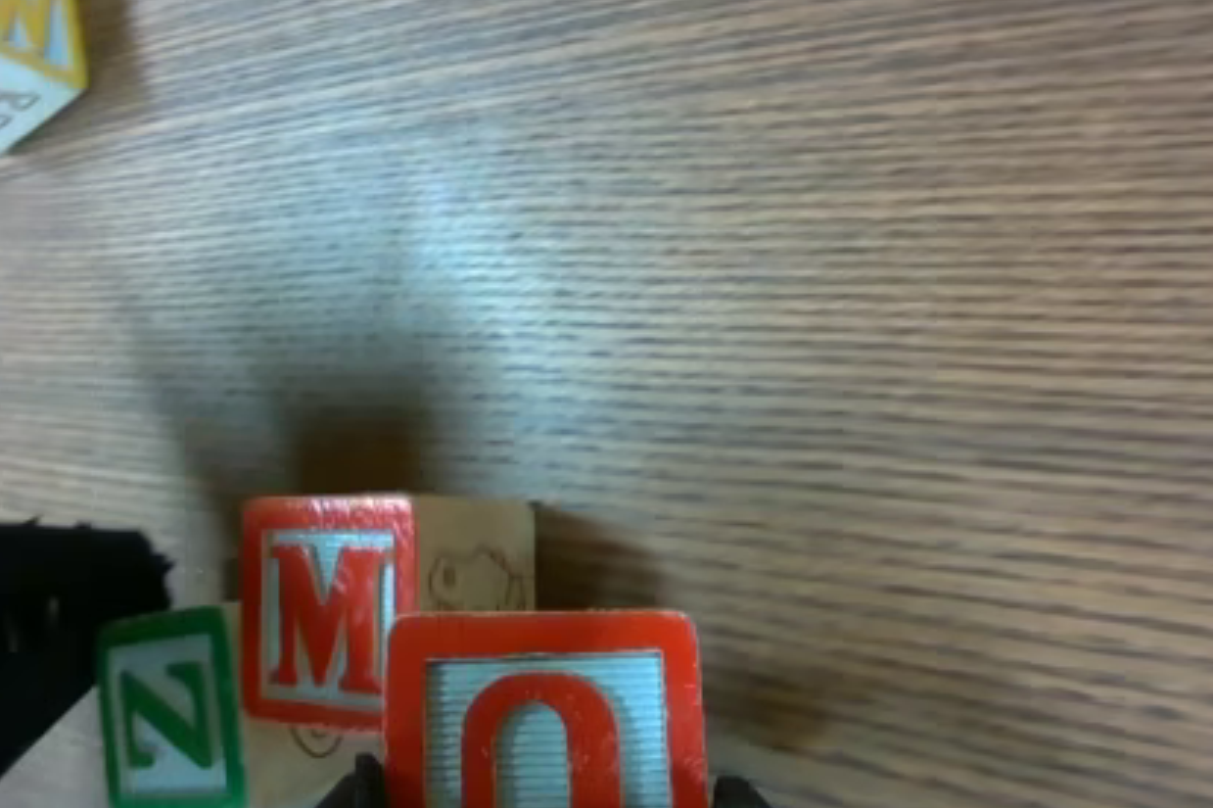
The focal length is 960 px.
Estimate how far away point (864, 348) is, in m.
0.124
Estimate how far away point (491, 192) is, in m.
0.152
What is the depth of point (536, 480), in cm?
14.6
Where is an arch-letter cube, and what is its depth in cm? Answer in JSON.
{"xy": [544, 700], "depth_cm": 8.5}
